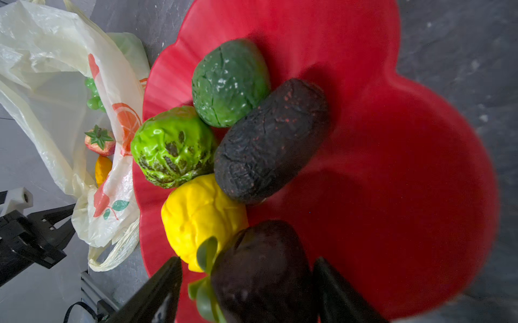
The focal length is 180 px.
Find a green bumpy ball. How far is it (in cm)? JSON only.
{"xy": [231, 77], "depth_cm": 11.1}
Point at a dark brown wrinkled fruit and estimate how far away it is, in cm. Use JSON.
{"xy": [261, 283], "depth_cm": 7.7}
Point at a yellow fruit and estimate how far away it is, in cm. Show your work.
Position in the image: (103, 165)
Endpoints: (96, 183), (107, 157)
Size in pixels = √((107 − 96)² + (183 − 157)²) = 28 px
Actual size ≈ 5.6 cm
Distance = focal length × actual size ÷ size in pixels = 180 × 5.6 ÷ 28 = 36.0 cm
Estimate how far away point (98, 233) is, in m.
0.26
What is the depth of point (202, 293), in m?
0.09
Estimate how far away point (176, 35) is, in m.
0.25
